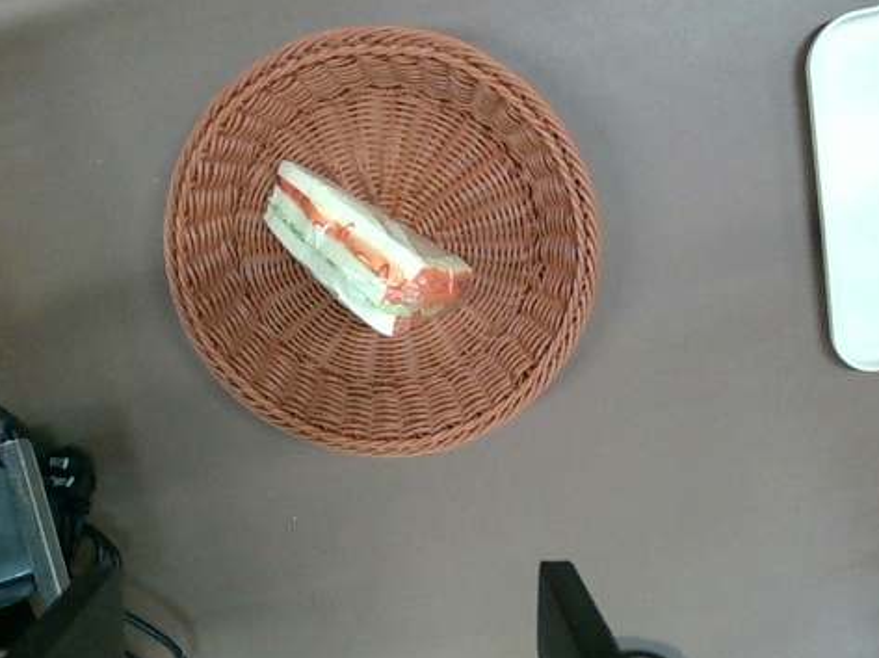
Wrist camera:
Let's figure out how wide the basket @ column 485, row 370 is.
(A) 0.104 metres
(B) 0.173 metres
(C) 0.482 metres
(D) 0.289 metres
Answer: (D) 0.289 metres
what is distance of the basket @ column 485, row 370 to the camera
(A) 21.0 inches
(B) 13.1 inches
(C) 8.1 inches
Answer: (A) 21.0 inches
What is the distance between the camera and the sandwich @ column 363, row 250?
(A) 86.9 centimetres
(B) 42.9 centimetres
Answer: (B) 42.9 centimetres
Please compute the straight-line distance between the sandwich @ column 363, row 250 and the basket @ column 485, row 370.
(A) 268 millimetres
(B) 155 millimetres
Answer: (B) 155 millimetres
